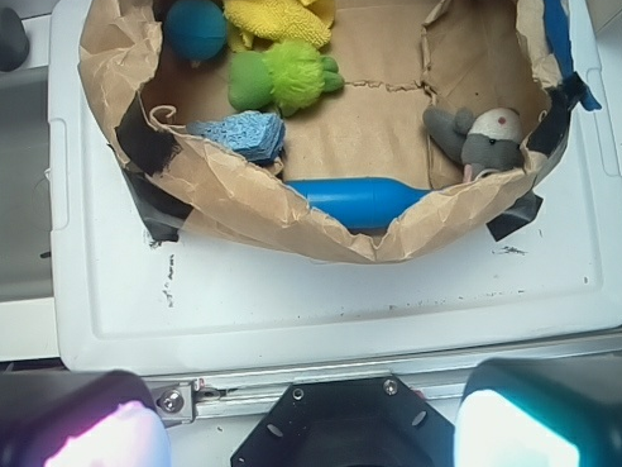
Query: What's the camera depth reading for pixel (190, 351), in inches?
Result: 11.0 inches.
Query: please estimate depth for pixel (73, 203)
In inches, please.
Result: 11.4 inches.
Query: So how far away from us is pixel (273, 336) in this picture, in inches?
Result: 11.1 inches.
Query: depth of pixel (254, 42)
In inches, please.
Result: 11.8 inches.
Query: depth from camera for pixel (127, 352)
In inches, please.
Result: 11.0 inches.
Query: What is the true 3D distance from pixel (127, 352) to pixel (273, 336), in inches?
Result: 4.1 inches.
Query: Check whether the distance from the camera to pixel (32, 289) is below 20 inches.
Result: Yes.
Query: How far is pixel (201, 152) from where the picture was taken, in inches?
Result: 6.6 inches.
